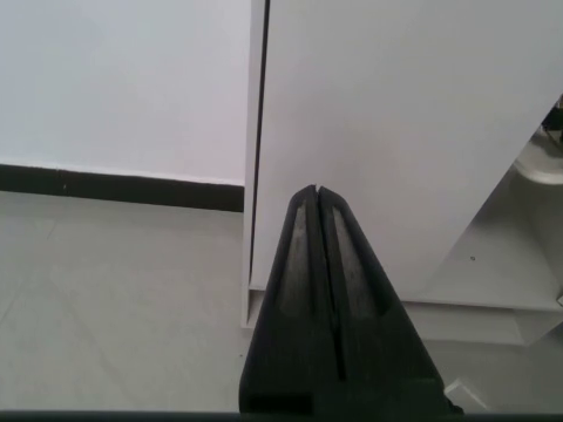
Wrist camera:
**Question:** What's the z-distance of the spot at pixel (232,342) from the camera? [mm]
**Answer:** 403mm

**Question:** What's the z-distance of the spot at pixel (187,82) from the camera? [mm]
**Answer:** 388mm

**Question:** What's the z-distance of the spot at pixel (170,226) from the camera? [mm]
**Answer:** 483mm

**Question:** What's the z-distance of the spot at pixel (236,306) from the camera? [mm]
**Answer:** 428mm

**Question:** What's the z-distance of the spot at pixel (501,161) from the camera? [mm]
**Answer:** 230mm

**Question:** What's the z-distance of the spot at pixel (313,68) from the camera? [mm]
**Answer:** 189mm

